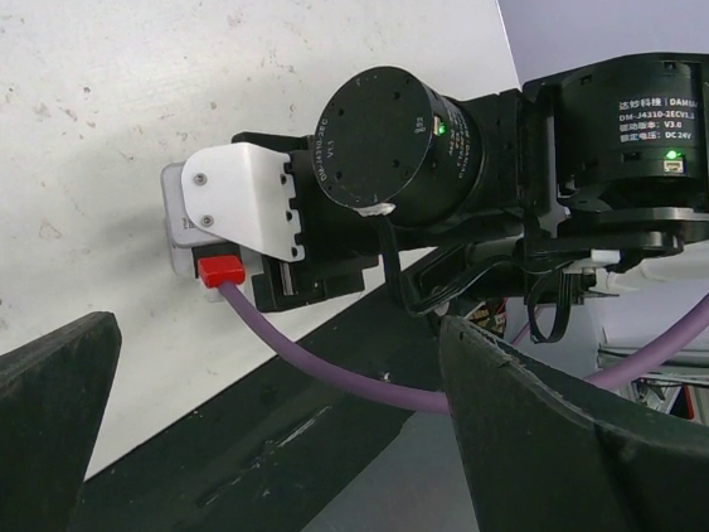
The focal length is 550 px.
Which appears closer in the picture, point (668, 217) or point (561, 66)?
point (668, 217)

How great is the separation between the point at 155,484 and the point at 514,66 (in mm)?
730

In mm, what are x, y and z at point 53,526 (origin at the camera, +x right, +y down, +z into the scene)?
(-61, 53, 105)

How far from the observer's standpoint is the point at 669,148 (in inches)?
8.31

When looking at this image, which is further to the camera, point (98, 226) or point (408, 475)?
point (408, 475)

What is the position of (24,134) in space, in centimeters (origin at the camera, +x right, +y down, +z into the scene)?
(-19.5, -7.8, 30.1)

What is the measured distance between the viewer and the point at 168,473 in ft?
1.151

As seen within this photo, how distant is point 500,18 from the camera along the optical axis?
721 mm

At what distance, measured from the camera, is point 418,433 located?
21.22 inches

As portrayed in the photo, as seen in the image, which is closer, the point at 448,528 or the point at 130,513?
the point at 130,513

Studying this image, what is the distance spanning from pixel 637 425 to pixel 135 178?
0.337 metres

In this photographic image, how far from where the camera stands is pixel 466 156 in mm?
216

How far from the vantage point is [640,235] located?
8.56 inches

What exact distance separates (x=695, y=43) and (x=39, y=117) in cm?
71.2

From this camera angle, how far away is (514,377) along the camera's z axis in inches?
4.02

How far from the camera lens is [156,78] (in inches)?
14.38

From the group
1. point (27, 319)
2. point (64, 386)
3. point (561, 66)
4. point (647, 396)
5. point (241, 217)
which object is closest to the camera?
point (64, 386)

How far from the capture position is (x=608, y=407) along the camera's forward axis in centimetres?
8.8

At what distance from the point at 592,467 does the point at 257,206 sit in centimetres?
19.9

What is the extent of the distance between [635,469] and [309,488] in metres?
0.404

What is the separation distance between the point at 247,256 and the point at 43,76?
176mm

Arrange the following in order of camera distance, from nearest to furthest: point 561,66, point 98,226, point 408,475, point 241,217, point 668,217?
point 668,217 < point 241,217 < point 98,226 < point 408,475 < point 561,66

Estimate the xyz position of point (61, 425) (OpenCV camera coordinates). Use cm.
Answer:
(-6.1, 3.3, 10.7)
